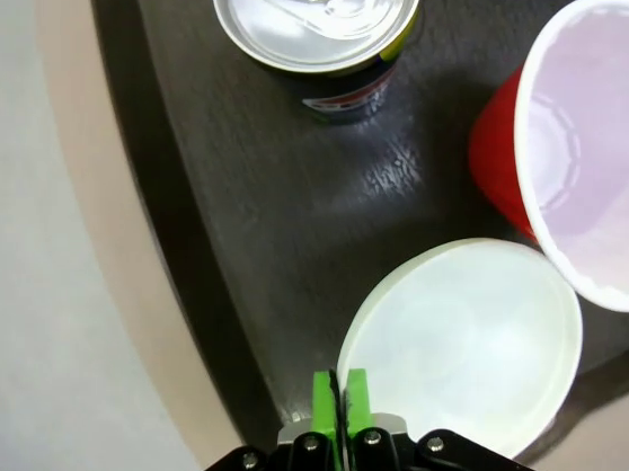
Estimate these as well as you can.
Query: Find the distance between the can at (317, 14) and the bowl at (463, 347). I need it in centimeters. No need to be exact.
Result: roughly 14 centimeters
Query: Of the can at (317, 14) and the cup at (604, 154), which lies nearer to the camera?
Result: the can
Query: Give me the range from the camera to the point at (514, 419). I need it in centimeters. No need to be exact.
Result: roughly 16 centimeters
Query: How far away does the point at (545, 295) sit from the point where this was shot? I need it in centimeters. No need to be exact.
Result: roughly 15 centimeters
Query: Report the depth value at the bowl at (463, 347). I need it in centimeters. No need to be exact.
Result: roughly 16 centimeters
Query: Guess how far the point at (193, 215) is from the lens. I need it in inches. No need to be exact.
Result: roughly 8 inches
